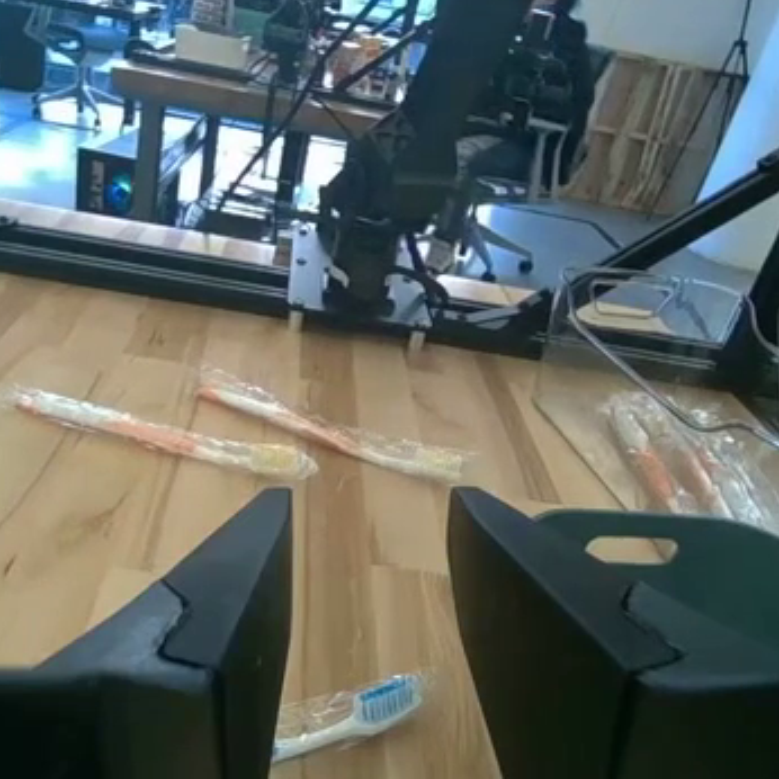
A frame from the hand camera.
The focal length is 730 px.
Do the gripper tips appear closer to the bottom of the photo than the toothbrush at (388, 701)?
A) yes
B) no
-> B)
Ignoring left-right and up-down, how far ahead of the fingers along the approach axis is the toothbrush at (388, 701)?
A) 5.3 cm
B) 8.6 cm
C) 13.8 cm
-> C)
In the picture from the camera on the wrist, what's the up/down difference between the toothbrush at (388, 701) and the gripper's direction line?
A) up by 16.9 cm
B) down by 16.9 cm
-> B)
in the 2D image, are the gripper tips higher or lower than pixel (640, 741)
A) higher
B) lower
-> A)
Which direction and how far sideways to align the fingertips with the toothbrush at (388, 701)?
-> right by 1.9 cm
